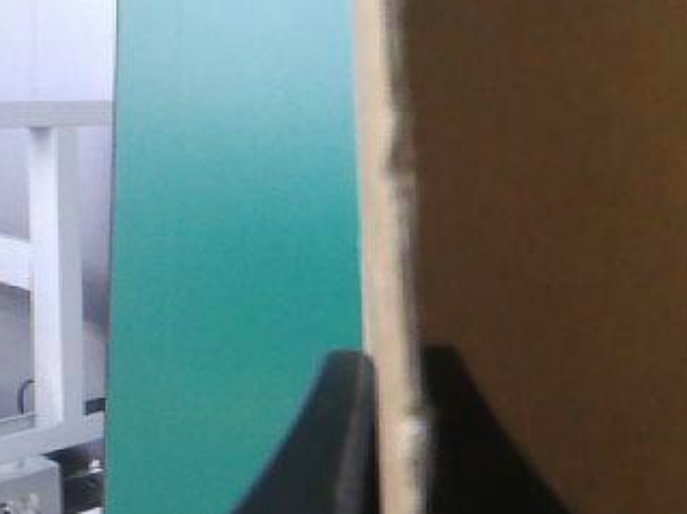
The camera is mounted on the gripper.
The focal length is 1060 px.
From the viewpoint, the surface at (50, 22) is farther than the surface at (173, 22) by approximately one hundred sixty centimetres.
In this image, the surface at (293, 54) is behind the surface at (405, 411) by roughly thirty-three centimetres.
The distance of the surface at (173, 22) from the surface at (50, 22) is about one hundred seventy-one centimetres.
The range from the camera to the surface at (26, 50) is two hundred eighteen centimetres.
Seen from the camera, the surface at (317, 437) lies at a depth of ten centimetres.
The estimated depth of the surface at (44, 491) from the camera is two hundred two centimetres.
